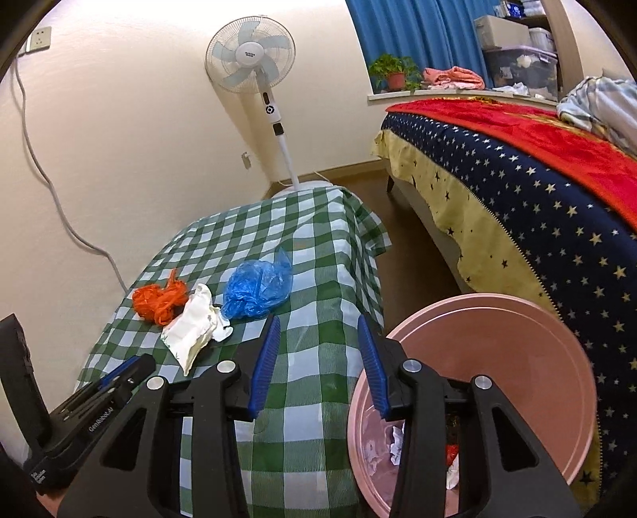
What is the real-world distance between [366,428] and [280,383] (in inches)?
3.43

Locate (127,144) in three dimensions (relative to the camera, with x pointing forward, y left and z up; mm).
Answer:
(434, 494, 305)

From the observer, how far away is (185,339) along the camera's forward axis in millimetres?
268

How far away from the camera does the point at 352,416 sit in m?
0.166

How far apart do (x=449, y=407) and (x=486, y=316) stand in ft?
0.701

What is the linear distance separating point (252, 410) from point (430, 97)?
1684 mm

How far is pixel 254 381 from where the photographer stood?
7.6cm

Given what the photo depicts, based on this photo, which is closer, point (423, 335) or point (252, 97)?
point (423, 335)

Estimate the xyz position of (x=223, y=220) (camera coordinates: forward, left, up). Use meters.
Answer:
(0.538, 0.220, 0.096)

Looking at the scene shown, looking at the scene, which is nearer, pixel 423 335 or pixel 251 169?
pixel 423 335

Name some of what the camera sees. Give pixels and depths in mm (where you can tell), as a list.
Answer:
- pink bin (497,319): 214 mm
- blue bag (257,289): 285 mm
- orange bag (159,301): 299 mm
- bed (537,191)
- fan (251,56): 785 mm
- wrapper (193,331)

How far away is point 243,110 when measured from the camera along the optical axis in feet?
4.027

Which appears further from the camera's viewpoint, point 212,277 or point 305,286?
point 212,277

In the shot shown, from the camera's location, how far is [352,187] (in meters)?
1.378

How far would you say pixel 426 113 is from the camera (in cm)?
49.6

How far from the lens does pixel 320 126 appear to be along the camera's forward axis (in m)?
1.319

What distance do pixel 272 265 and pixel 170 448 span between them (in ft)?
0.860

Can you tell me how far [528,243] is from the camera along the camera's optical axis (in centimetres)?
20.9
